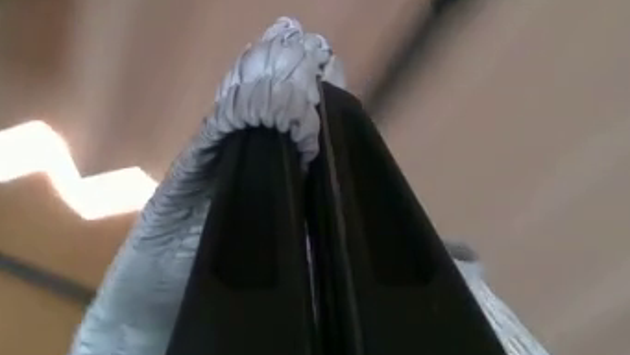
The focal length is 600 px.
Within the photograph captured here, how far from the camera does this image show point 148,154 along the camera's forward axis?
95.6 cm

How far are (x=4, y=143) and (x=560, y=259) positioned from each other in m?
0.846

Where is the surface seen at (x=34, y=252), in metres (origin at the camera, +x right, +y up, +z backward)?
(-0.411, -0.111, -0.852)

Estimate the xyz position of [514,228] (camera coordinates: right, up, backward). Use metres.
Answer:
(0.269, -0.068, -0.858)

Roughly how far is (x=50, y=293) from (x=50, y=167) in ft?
0.690

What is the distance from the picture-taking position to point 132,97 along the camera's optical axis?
34.18 inches

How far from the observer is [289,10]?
2.355 feet

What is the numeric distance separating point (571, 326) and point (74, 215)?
0.759m

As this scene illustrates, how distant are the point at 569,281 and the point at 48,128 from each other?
81.3 centimetres

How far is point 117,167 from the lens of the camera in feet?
3.185

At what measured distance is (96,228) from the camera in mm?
911

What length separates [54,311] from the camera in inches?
32.36

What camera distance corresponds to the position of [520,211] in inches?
33.33

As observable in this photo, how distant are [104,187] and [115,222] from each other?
0.212 feet

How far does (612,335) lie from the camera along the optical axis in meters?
0.925

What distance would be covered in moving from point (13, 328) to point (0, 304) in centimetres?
3.9

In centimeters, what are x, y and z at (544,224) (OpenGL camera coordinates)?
(30.3, -6.2, -84.3)

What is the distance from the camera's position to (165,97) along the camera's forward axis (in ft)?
2.796
